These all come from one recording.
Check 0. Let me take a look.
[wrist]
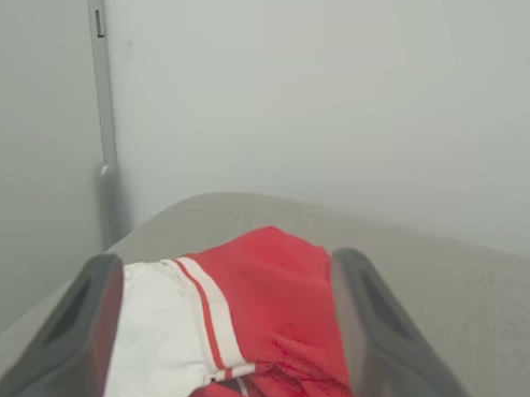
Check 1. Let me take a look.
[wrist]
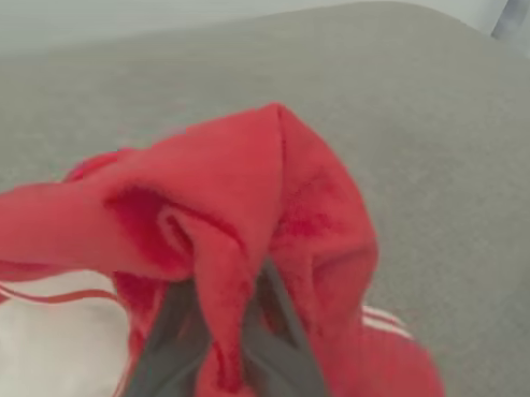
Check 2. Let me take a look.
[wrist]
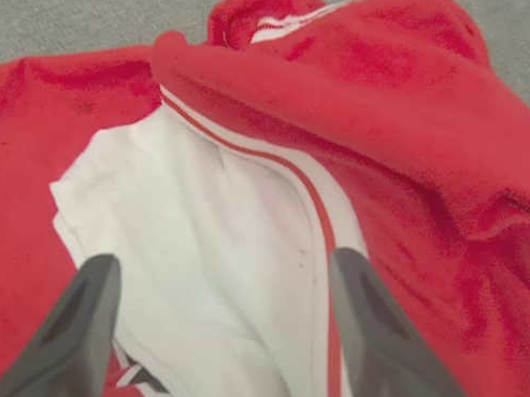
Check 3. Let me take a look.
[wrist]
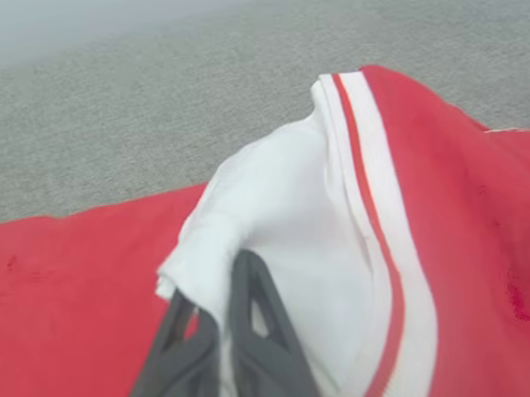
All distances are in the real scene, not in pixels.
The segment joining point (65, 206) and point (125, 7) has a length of 33.7cm.
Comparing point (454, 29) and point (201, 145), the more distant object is point (454, 29).
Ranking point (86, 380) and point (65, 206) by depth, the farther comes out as point (65, 206).
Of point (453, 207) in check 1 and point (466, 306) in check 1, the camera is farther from point (453, 207) in check 1.
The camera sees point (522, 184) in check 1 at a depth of 34.6cm.
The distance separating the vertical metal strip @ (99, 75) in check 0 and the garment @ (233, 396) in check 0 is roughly 63.7cm.
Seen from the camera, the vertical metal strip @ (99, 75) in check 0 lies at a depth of 76.8cm.
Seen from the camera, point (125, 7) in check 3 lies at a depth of 53.7cm.
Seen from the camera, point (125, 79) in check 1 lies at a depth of 35.2cm.
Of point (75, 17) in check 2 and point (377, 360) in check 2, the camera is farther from point (75, 17) in check 2.
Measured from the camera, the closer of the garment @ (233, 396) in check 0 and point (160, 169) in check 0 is the garment @ (233, 396) in check 0.
